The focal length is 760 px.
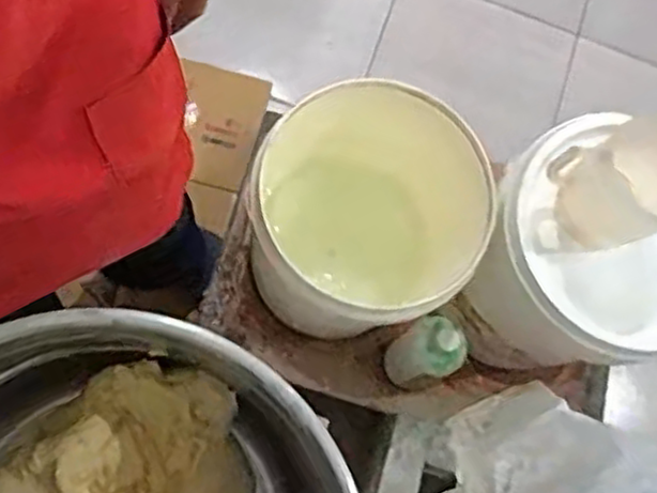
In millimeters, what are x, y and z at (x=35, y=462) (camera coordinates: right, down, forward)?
(-276, 204, 707)

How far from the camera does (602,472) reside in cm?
68.9

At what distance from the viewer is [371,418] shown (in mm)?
1194

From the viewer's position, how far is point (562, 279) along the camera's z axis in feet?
3.10

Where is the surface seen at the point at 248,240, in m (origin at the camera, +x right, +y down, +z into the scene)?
(-0.136, -0.011, 1.285)

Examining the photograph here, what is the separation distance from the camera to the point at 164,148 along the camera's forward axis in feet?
2.35

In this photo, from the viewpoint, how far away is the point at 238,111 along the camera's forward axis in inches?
57.99

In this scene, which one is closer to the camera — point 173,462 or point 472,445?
point 173,462

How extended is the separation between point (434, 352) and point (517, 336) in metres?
0.12

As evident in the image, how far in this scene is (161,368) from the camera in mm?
790

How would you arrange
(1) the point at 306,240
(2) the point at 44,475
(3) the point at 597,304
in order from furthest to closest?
1. (1) the point at 306,240
2. (3) the point at 597,304
3. (2) the point at 44,475

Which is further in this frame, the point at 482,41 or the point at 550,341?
the point at 482,41

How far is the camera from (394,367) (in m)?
1.23

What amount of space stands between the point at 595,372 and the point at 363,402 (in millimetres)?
429

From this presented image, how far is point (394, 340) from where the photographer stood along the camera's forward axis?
124.4 centimetres

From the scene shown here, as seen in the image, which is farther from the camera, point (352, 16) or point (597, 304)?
point (352, 16)

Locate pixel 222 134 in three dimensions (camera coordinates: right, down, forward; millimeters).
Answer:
(-208, -218, 1469)

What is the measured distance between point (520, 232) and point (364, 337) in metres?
0.40

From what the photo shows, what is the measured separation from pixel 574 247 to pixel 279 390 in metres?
0.50

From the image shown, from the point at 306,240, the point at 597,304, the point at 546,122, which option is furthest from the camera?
the point at 546,122

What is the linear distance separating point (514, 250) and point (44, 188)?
0.57 m

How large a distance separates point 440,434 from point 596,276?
13.95 inches

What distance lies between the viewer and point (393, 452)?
3.790 feet
